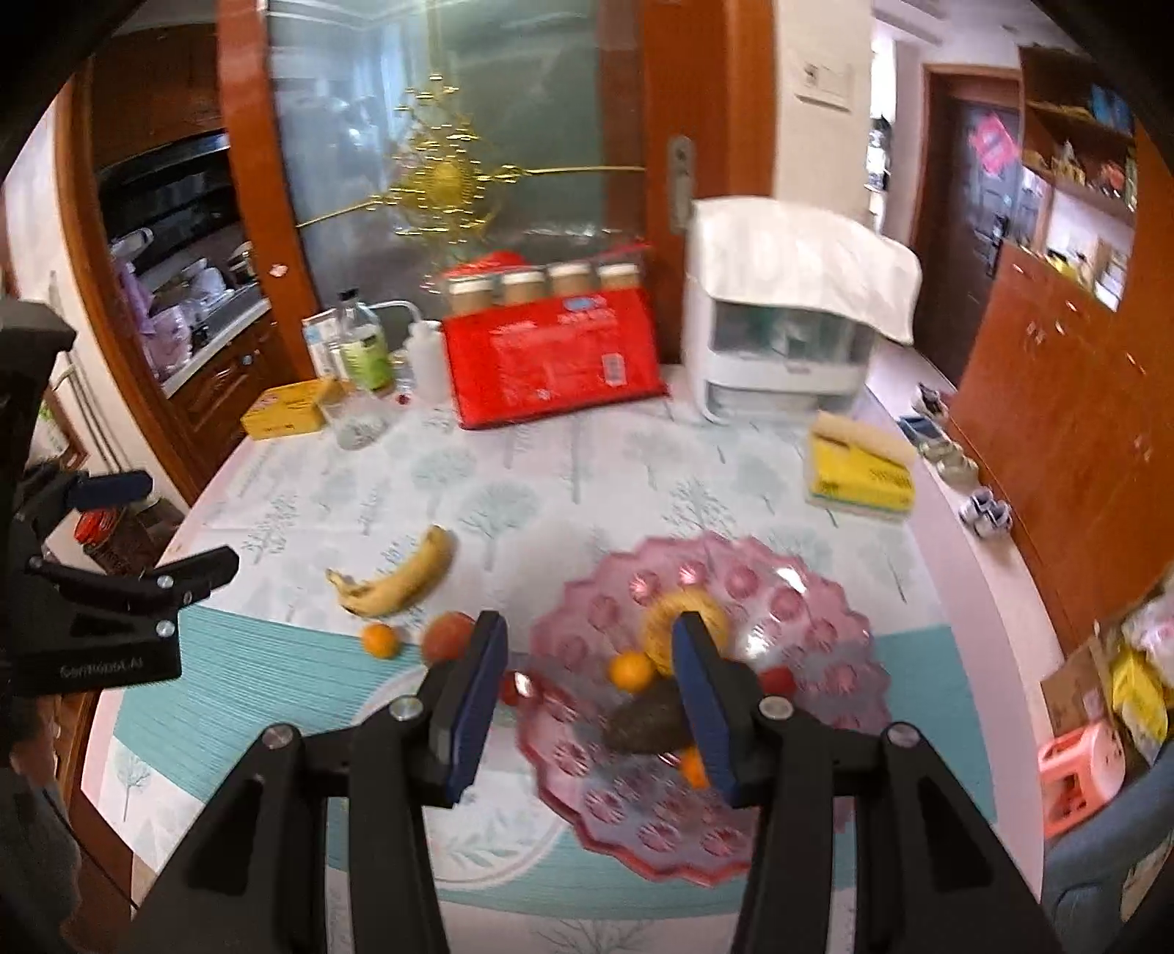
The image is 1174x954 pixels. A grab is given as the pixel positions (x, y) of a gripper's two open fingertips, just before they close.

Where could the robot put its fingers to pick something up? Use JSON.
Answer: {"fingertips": [[365, 664], [404, 627]]}

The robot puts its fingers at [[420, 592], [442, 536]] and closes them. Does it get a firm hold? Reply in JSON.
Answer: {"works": false, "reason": "finger_hits_object"}

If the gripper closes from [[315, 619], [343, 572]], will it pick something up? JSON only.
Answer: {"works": false, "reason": "off_balance"}

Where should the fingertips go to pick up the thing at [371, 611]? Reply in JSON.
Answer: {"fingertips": [[338, 627], [365, 578]]}

